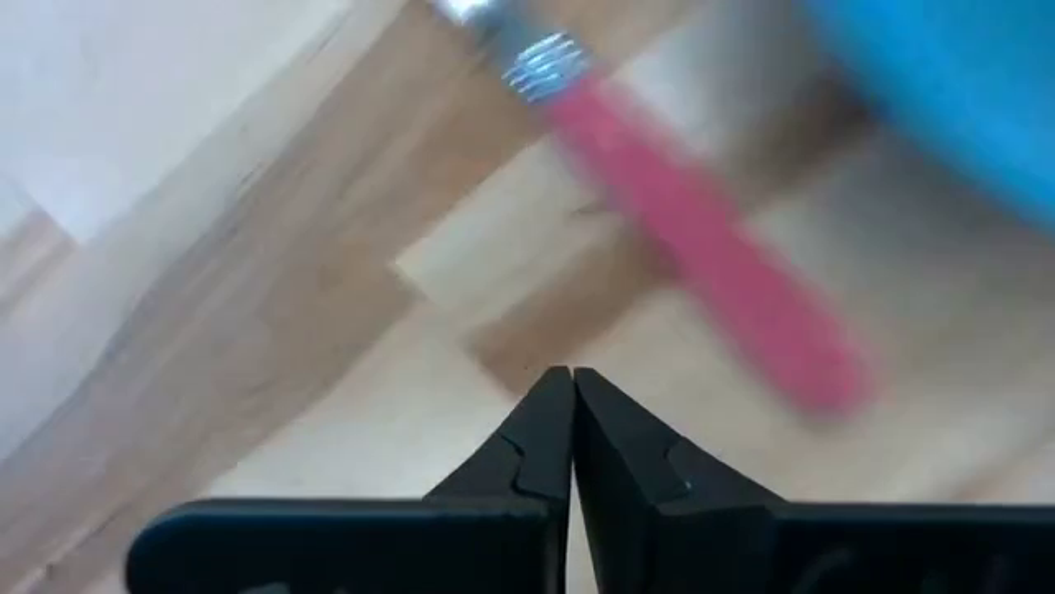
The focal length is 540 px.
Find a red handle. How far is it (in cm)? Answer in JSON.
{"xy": [782, 329], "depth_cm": 11.9}
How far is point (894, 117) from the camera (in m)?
0.110
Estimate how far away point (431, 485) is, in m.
0.123
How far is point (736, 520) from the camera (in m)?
0.042
